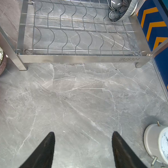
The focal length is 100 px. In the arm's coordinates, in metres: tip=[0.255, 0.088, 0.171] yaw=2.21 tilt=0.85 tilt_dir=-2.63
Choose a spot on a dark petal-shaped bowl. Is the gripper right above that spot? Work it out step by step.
Dark petal-shaped bowl: at (121, 8)
Going straight down, the gripper lands at: (74, 128)
Error right in the image ≈ 0.160 m
Error up in the image ≈ 0.399 m
Image right, in the arm's axes = (cos(yaw), sin(yaw)) = (cos(2.21), sin(2.21)) = (-0.597, 0.803)
Image up, in the arm's axes = (-sin(yaw), cos(yaw)) = (-0.803, -0.597)
Move = error right * image right + error up * image up = 0.160 * (-0.597, 0.803) + 0.399 * (-0.803, -0.597) = (-0.416, -0.110) m
New position = tip + move = (0.255, 0.088) + (-0.416, -0.110) = (-0.161, -0.022) m
Distance to move = sqrt((-0.416)^2 + (-0.110)^2) = 0.430 m
Lined up (within 0.02 m)? 0.430 >= 0.02, so no
